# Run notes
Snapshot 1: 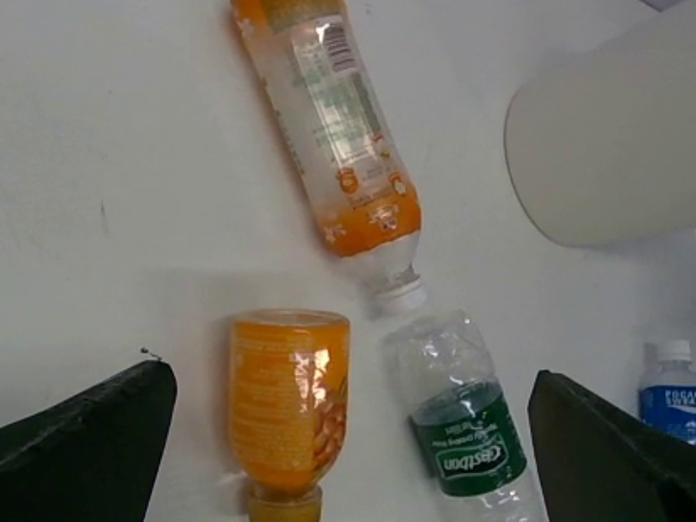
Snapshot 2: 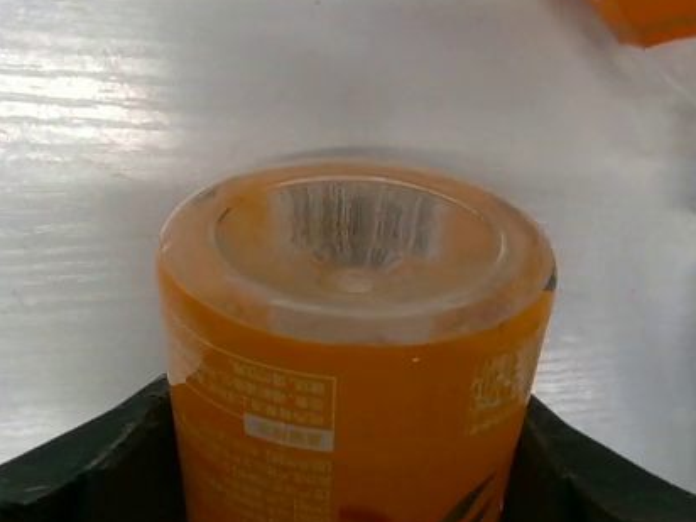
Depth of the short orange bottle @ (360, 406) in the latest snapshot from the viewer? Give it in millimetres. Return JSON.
{"answer_mm": 81}

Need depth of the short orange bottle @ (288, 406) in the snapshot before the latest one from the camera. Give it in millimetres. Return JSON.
{"answer_mm": 325}

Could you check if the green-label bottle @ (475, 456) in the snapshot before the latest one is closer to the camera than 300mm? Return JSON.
{"answer": false}

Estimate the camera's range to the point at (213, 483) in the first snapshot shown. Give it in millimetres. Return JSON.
{"answer_mm": 357}

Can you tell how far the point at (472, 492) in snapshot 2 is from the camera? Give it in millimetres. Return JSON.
{"answer_mm": 98}

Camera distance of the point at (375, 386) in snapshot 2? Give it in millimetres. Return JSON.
{"answer_mm": 80}

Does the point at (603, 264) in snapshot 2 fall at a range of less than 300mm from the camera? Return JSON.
{"answer": true}

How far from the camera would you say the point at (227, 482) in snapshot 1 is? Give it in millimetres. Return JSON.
{"answer_mm": 363}

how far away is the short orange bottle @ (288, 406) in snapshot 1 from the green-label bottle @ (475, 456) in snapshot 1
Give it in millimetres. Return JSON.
{"answer_mm": 153}

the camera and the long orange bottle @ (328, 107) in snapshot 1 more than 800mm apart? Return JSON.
{"answer": false}

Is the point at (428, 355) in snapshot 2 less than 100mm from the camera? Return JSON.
{"answer": true}

